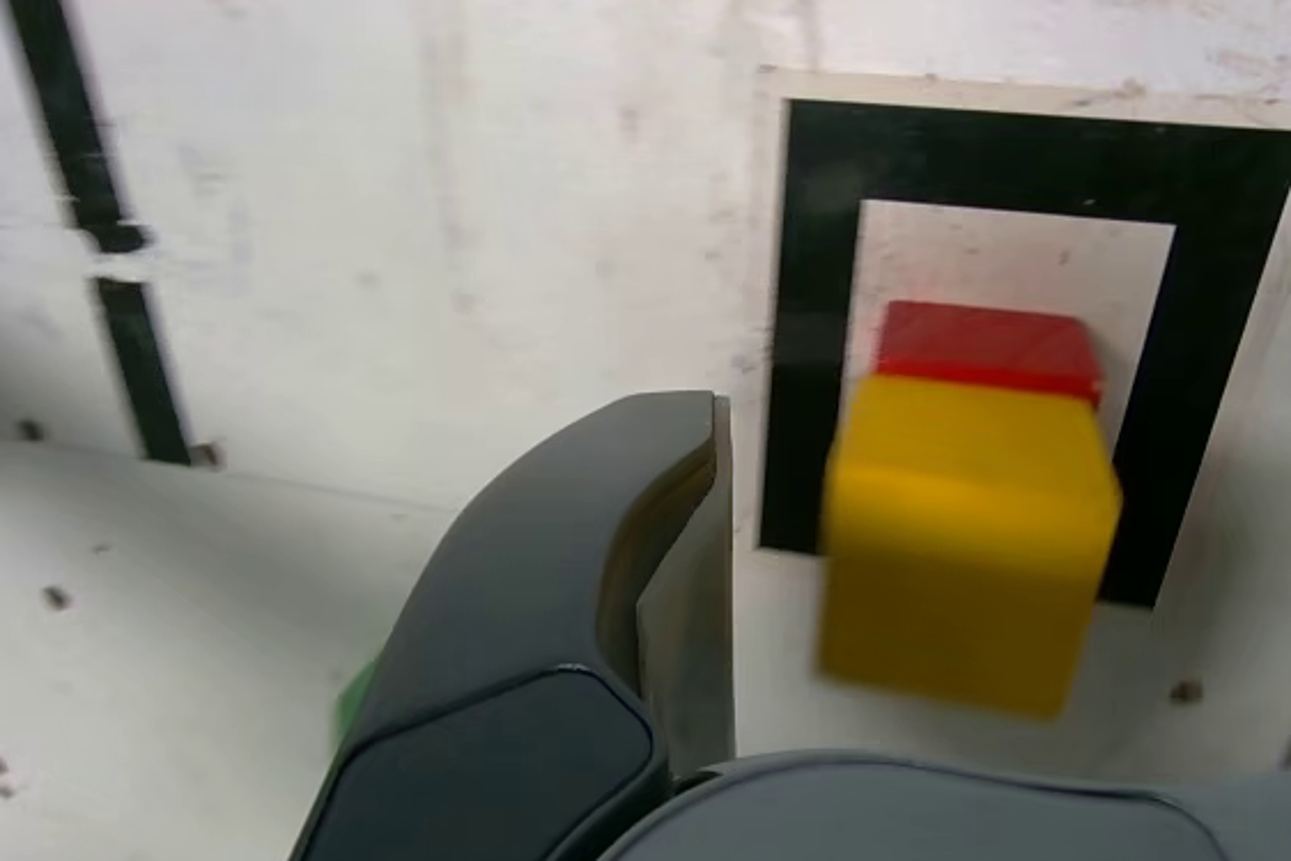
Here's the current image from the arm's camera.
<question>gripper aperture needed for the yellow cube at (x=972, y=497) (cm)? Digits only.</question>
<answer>4.0</answer>
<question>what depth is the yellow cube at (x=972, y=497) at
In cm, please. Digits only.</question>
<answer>13.0</answer>
